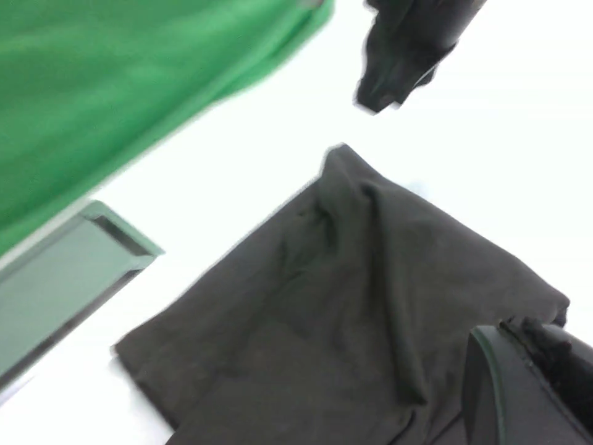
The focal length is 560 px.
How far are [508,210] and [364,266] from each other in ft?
0.509

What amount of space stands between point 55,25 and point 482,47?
18.31 inches

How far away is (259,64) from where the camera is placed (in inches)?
26.42

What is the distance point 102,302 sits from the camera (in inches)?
19.44

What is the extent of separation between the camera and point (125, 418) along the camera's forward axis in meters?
0.431

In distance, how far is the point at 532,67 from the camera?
63.8 cm

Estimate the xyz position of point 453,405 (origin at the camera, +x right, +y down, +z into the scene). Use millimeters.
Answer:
(116, 136, 412)

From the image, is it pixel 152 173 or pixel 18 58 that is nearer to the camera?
pixel 18 58

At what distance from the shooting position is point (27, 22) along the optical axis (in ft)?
1.496

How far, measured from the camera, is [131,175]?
0.588 meters

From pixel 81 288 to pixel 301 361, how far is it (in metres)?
0.212

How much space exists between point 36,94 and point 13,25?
0.064 meters

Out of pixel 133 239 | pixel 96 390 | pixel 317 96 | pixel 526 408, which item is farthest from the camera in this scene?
pixel 317 96

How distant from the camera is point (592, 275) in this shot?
47.5 centimetres

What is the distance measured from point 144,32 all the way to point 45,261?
0.239 meters

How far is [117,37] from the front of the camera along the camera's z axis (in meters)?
0.529

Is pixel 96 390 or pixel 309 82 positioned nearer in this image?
pixel 96 390

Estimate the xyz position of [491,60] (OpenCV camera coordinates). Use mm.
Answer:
(226, -188, 650)

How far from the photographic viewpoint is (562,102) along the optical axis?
602 mm

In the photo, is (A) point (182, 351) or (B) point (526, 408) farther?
(A) point (182, 351)

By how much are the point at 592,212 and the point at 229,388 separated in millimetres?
362

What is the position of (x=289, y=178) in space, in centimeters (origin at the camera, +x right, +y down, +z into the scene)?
(-0.7, -4.5, 56.7)

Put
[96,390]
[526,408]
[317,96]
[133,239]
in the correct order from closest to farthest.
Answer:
1. [526,408]
2. [96,390]
3. [133,239]
4. [317,96]
